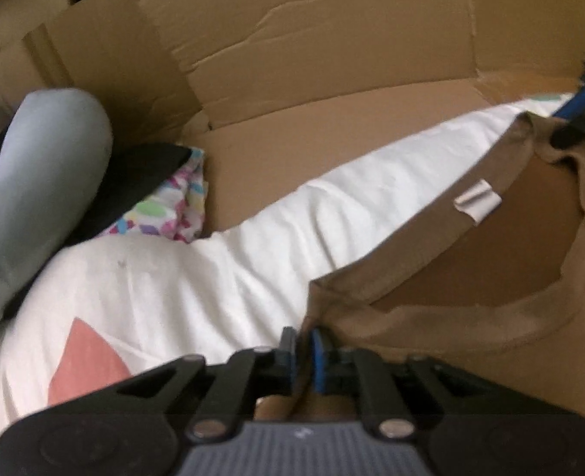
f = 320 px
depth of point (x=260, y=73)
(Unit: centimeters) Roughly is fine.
28 cm.
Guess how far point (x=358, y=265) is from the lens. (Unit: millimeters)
154 mm.
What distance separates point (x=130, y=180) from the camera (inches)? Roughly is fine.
9 in.
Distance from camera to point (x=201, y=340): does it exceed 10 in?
Nope.
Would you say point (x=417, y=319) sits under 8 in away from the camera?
Yep.
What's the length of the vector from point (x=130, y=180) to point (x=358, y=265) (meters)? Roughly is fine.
0.19 m.
